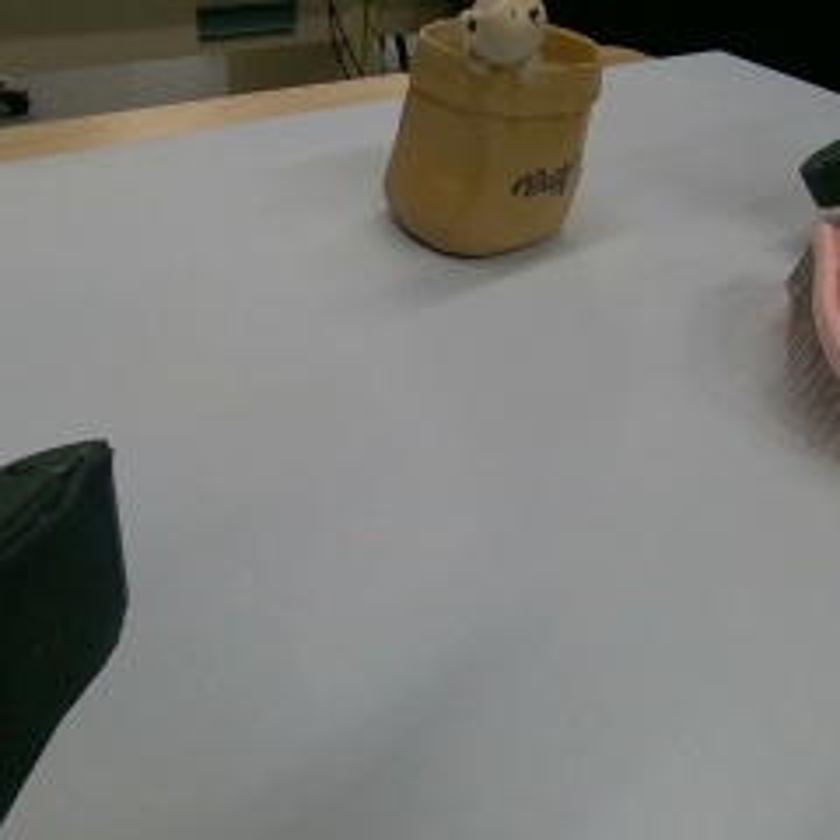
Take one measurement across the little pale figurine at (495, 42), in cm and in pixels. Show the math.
Actual size ≈ 2.6 cm
Edges: (467, 42), (540, 42)
Apparent size = 540 − 467 = 73 px
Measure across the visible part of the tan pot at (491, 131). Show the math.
Actual size ≈ 7.6 cm
Edges: (399, 117), (580, 157)
Apparent size = √((580 − 399)² + (157 − 117)²) = 185 px
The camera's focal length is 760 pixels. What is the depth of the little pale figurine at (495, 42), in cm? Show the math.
Distance from the camera = focal length × actual size / apparent size = 760 × 2.6 / 73 = 27.1 cm
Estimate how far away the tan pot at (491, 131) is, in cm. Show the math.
Distance from the camera = focal length × actual size / apparent size = 760 × 7.6 / 185 = 31.2 cm
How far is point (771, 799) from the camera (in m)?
0.158
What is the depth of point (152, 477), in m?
0.209
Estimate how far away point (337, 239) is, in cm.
32.4
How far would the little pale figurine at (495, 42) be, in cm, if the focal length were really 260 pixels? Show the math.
Distance from the camera = focal length × actual size / apparent size = 260 × 2.6 / 73 = 9.3 cm
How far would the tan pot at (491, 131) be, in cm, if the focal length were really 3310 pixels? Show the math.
Distance from the camera = focal length × actual size / apparent size = 3310 × 7.6 / 185 = 136.0 cm
